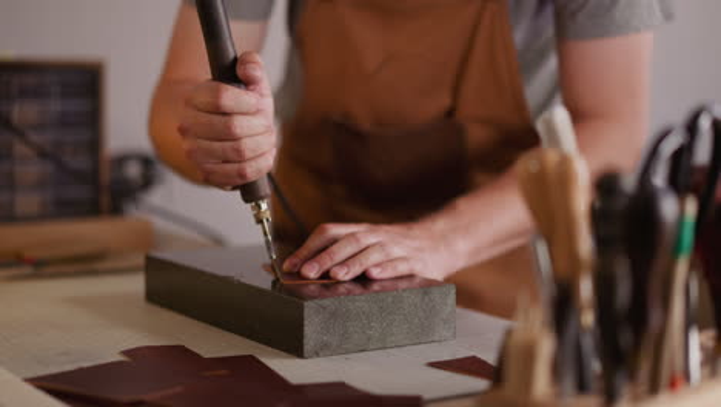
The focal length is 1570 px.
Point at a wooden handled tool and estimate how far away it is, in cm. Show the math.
Location: (569, 253)
Edges: (550, 148), (584, 389)
Apparent span = √((584 − 550)² + (389 − 148)²) = 243 px
Real span ≈ 18.1 cm
Distance = focal length × real span ÷ apparent span = 1570 × 18.1 ÷ 243 = 116.9 cm
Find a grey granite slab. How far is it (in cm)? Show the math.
Location: (299, 306)
Edges: (145, 281), (453, 327)
Apparent span = √((453 − 145)² + (327 − 281)²) = 311 px
Real span ≈ 30.1 cm
Distance = focal length × real span ÷ apparent span = 1570 × 30.1 ÷ 311 = 152.0 cm
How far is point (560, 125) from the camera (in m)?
1.250
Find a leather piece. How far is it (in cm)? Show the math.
Location: (467, 367)
Edges: (429, 363), (495, 370)
Apparent span = √((495 − 429)² + (370 − 363)²) = 66 px
Real span ≈ 6.1 cm
Distance = focal length × real span ÷ apparent span = 1570 × 6.1 ÷ 66 = 145.1 cm
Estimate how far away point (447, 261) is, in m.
1.759
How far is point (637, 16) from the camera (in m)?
1.880
